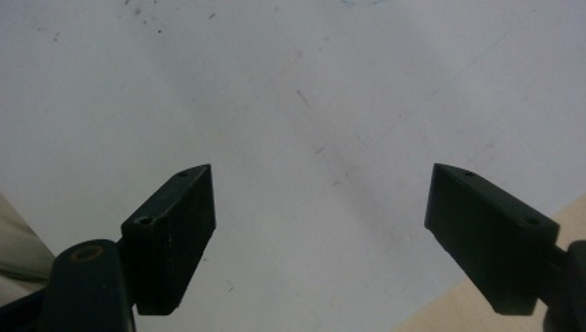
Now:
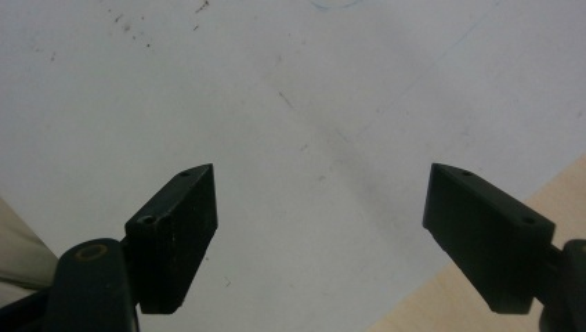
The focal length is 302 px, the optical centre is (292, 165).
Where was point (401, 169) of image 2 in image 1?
[420, 179]
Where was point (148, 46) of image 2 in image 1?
[159, 32]
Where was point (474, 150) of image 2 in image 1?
[498, 163]
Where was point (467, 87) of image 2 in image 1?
[496, 97]
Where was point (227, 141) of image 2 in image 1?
[238, 139]
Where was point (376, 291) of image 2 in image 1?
[386, 304]
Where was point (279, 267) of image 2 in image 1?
[286, 274]
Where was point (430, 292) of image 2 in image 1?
[440, 307]
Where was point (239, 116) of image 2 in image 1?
[253, 113]
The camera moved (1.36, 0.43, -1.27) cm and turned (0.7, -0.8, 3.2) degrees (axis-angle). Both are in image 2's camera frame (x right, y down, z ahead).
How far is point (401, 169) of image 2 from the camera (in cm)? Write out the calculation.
Same point in image 1: (420, 179)
Lens distortion: small
With the camera's turn undone = (420, 179) rotated by (-0.7, 0.8, -3.2) degrees = (426, 175)
Parallax in x = 426 - 401 = 25 px
Pixels from centre = 426 - 292 = 134 px
Depth = (focal length × move right - pixels from centre × move ahead) / parallax = (302 × 1.36 - 134 × (-1.27)) / 25 = (410.72 - (-170.18)) / 25 = 580.9 / 25 = 23.2 cm
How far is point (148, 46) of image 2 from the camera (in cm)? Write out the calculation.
Same point in image 1: (159, 32)
Lens distortion: small
With the camera's turn undone = (159, 32) rotated by (-0.7, 0.8, -3.2) degrees = (158, 45)
Parallax in x = 158 - 148 = 10 px
Pixels from centre = 158 - 292 = -134 px
Depth = (focal length × move right - pixels from centre × move ahead) / parallax = (302 × 1.36 - (-134) × (-1.27)) / 10 = (410.72 - 170.18) / 10 = 240.54 / 10 = 24.1 cm
